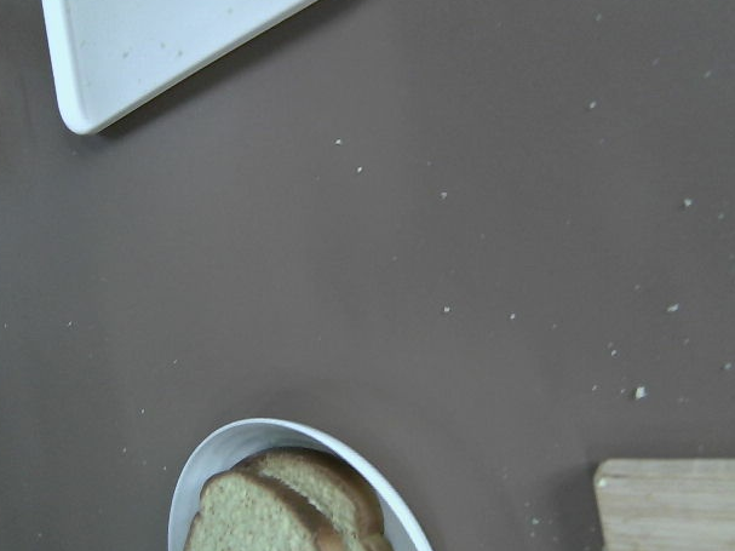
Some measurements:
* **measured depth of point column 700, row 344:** 8.4 in
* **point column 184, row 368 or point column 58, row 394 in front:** point column 184, row 368
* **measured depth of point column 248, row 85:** 13.1 in
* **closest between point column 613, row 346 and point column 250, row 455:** point column 613, row 346
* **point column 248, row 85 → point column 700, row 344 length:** 10.6 in
